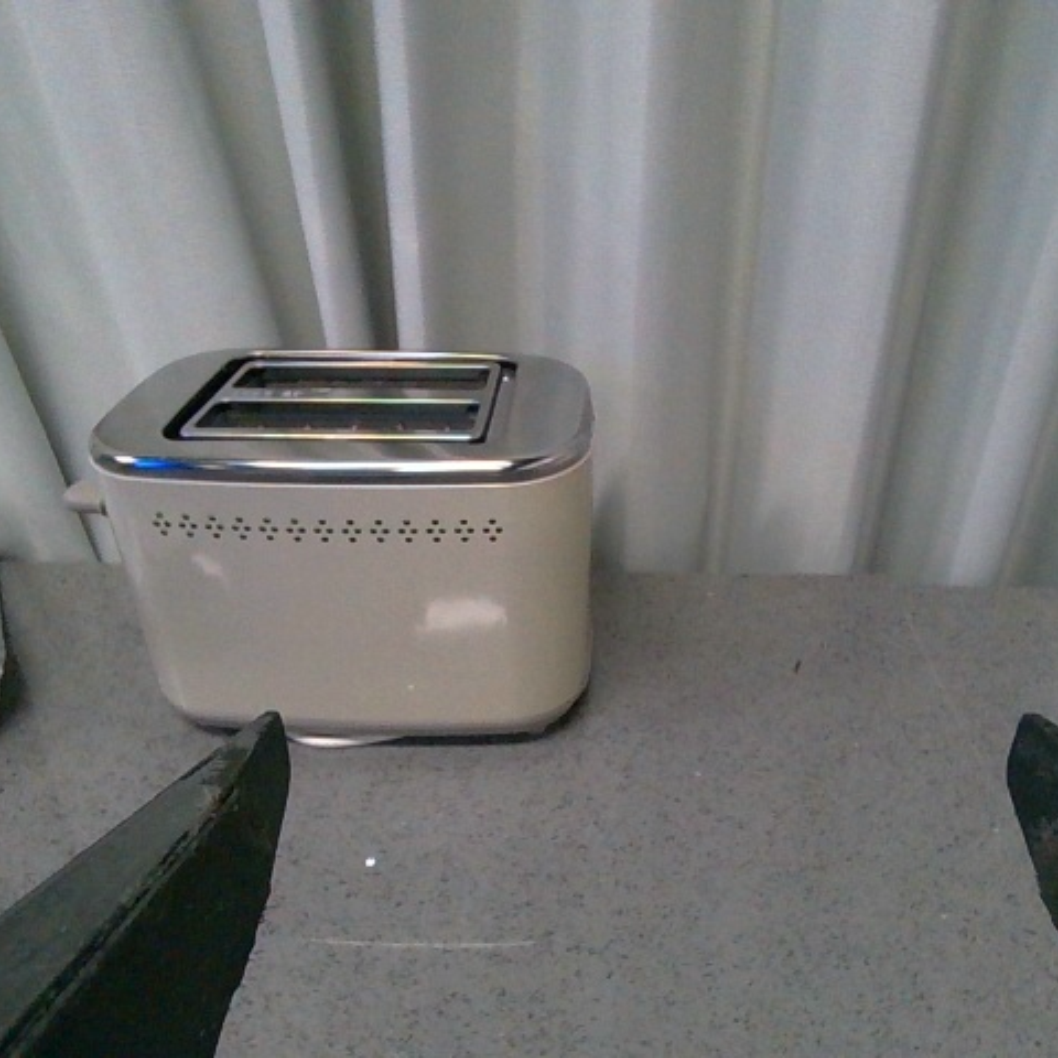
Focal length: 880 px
Q1. Hey, how wide's the toaster? Reply in plain English.
A1. It's about 0.236 m across.

Q2. What distance separates the toaster from the camera? Reply in plain English.
A2. Estimated at 0.416 m.

